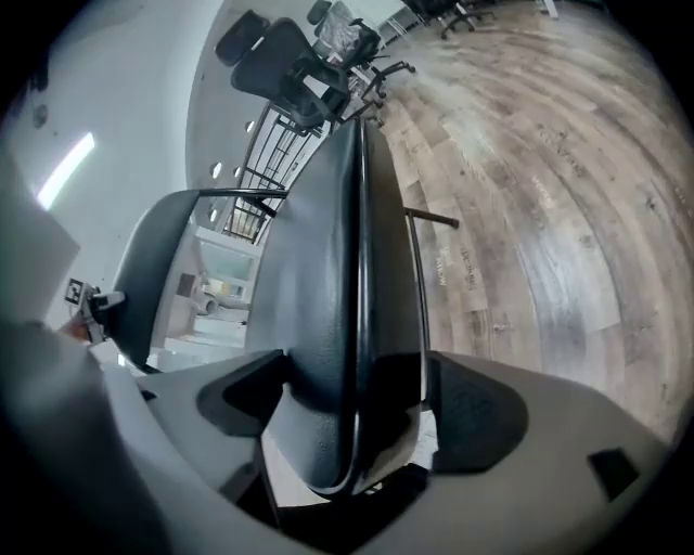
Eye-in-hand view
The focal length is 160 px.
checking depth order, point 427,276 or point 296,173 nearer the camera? point 427,276
